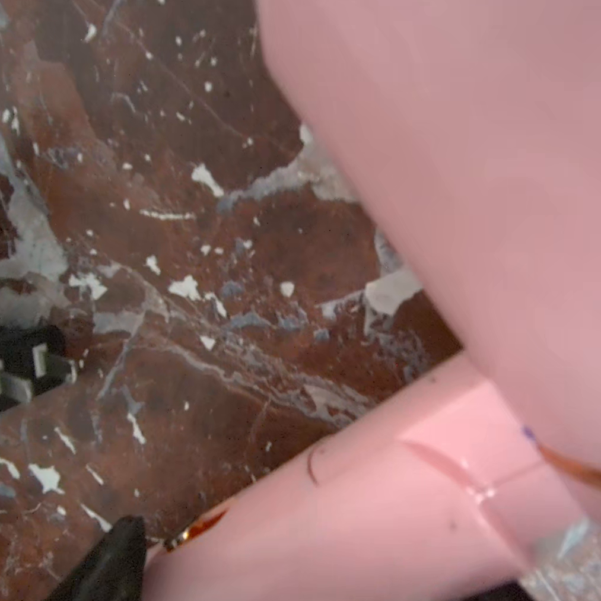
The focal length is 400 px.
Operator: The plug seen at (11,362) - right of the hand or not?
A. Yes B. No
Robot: B
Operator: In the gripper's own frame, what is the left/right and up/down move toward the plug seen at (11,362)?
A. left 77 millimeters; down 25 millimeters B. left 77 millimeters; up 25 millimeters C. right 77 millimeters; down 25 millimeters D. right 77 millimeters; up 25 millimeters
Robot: B
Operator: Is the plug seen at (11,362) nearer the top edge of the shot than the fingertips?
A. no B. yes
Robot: B
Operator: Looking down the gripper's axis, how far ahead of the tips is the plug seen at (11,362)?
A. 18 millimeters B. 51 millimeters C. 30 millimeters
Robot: C
